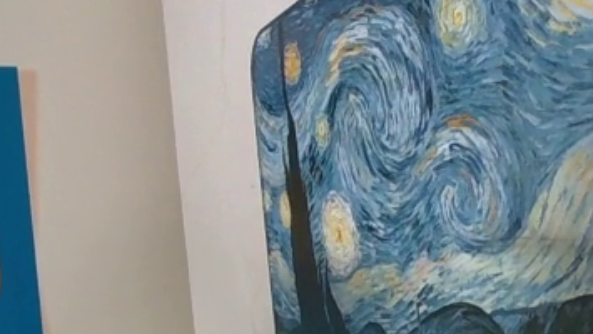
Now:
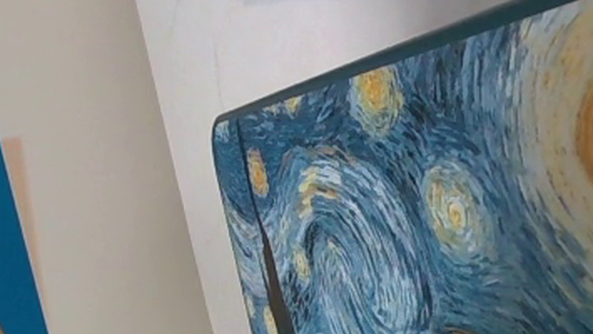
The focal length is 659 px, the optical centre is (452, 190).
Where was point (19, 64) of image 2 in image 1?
[45, 7]
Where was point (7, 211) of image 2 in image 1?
[14, 134]
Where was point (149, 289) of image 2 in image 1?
[133, 226]
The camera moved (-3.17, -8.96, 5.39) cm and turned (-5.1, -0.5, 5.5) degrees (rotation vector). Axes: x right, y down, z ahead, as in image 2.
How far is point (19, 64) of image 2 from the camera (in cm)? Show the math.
Same point in image 1: (45, 7)
Lens distortion: too large to triangulate
Estimated depth ≈ 60.3 cm
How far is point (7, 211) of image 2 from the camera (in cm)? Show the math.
Same point in image 1: (14, 134)
Lens distortion: too large to triangulate
Estimated depth ≈ 59.0 cm
